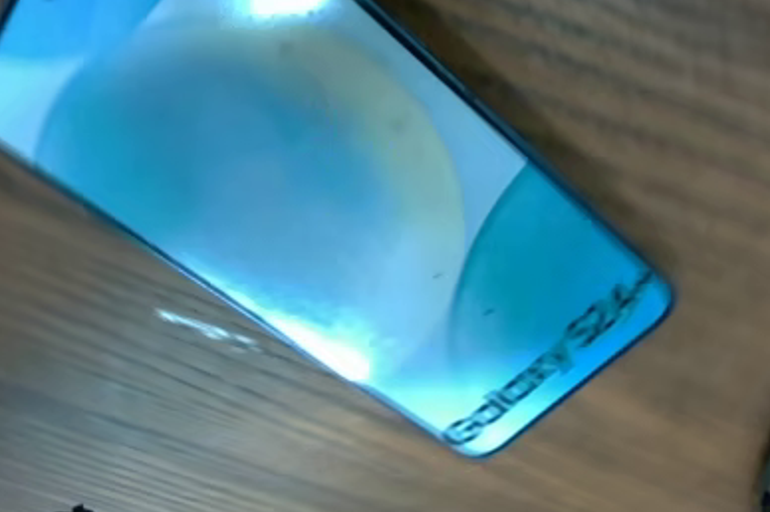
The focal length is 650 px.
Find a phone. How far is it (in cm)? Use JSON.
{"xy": [217, 96], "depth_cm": 13.3}
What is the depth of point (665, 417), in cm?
19.2
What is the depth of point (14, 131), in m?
0.136
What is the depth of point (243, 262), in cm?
15.3
